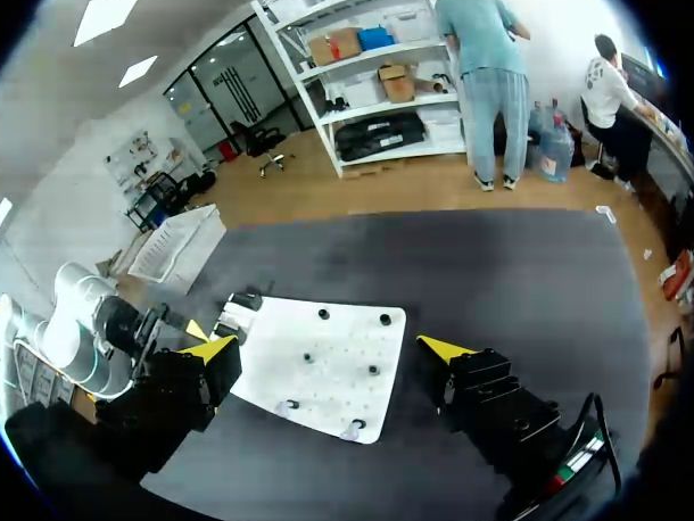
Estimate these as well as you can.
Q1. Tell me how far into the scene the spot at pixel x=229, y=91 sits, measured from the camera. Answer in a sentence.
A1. Relative to the camera, the spot at pixel x=229, y=91 sits at a depth of 3.01 meters.

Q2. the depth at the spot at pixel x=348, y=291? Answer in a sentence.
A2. The depth of the spot at pixel x=348, y=291 is 0.33 meters.

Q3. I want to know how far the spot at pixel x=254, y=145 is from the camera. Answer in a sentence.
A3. Measured from the camera, the spot at pixel x=254, y=145 is 2.29 meters away.

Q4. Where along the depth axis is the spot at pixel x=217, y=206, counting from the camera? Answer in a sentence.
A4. Along the camera's viewing axis, the spot at pixel x=217, y=206 is 2.71 meters out.

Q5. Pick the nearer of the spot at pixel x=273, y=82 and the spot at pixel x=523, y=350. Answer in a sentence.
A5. Comparing how far the spot at pixel x=273, y=82 and the spot at pixel x=523, y=350 are from the camera, the nearer is the spot at pixel x=523, y=350.

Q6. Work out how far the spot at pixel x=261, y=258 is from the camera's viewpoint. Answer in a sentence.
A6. The z-distance from the camera to the spot at pixel x=261, y=258 is 0.45 meters.

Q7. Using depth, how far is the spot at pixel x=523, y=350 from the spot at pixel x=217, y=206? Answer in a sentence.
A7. The segment joining the spot at pixel x=523, y=350 and the spot at pixel x=217, y=206 has a length of 3.22 meters.

